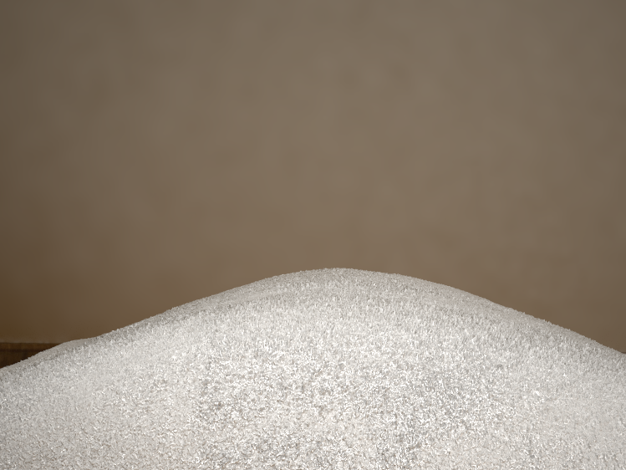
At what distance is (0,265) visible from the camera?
3.18m

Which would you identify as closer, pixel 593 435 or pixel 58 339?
pixel 593 435

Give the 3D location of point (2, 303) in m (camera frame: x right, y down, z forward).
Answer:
(-1.33, 0.29, 3.18)

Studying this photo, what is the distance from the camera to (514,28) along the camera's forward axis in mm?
3059

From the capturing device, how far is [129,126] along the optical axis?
315 centimetres

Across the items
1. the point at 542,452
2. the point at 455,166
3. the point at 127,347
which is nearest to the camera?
the point at 542,452

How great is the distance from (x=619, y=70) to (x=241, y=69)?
158 cm

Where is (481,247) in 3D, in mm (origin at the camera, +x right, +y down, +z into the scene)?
(688, 49, 3069)

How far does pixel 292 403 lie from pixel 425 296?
0.23 metres

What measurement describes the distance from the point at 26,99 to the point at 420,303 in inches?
121

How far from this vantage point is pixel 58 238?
3168 mm

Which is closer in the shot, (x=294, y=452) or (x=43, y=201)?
(x=294, y=452)

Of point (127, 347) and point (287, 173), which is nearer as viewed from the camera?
point (127, 347)

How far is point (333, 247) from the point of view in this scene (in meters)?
3.10

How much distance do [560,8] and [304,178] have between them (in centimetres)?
130

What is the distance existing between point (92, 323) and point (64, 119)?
89cm

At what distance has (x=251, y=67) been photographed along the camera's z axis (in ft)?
10.2

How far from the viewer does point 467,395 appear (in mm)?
372

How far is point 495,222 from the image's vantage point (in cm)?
307

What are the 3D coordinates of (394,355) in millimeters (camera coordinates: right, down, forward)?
(41, 60, 385)

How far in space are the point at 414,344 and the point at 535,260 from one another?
2801 millimetres

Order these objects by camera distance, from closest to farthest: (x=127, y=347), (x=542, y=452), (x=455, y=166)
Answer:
(x=542, y=452), (x=127, y=347), (x=455, y=166)

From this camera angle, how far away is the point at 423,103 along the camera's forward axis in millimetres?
3082
